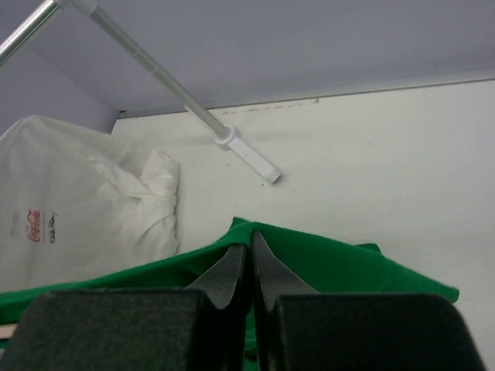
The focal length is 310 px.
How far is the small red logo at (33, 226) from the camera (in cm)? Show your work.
Physical size ≈ 5.9 cm
Edge pixels: (33, 210), (33, 241)
Size in the image = 241 - 210 = 31 px
Depth = focal length · physical size / size in the image = 310 · 5.9 / 31 = 59.0 cm
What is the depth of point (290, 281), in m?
0.084
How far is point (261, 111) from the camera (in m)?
0.716
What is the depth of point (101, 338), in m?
0.031
